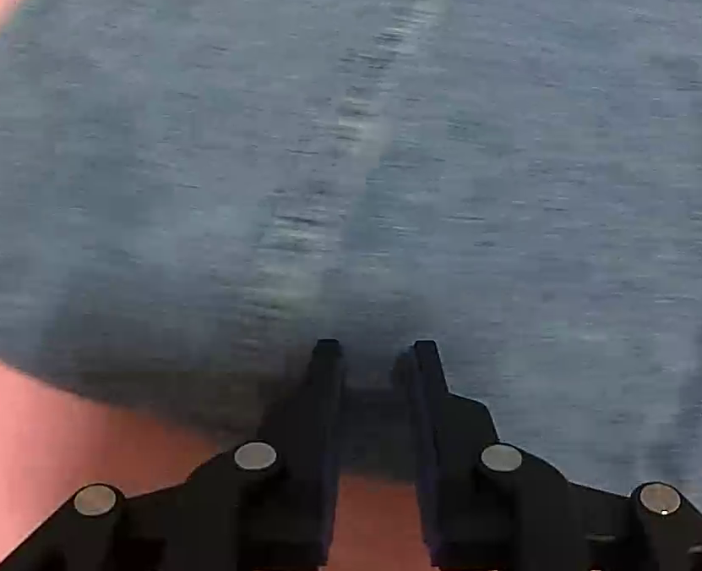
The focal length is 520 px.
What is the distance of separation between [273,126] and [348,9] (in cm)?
4.6

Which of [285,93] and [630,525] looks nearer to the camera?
[630,525]

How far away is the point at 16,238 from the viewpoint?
13.1 centimetres

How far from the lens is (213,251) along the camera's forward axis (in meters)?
0.13

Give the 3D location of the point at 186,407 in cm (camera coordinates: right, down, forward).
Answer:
(-4.0, 3.0, 12.0)

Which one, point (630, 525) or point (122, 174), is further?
point (122, 174)

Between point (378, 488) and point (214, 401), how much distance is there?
4.3cm

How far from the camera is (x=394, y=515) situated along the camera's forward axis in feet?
0.36

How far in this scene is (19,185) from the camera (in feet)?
0.44

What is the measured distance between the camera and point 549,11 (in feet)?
0.46

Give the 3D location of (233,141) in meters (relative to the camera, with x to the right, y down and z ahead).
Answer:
(-0.032, -0.038, 0.135)

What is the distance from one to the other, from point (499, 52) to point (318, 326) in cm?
9.4

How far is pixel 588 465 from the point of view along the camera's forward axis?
11.3cm

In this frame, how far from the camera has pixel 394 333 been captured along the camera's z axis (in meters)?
0.12

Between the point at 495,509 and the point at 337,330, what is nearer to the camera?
the point at 495,509

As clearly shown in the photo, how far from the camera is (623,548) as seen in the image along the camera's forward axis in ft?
0.22

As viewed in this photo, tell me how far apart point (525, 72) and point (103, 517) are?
0.483 ft

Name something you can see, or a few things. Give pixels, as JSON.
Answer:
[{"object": "jeans", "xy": [450, 127]}]
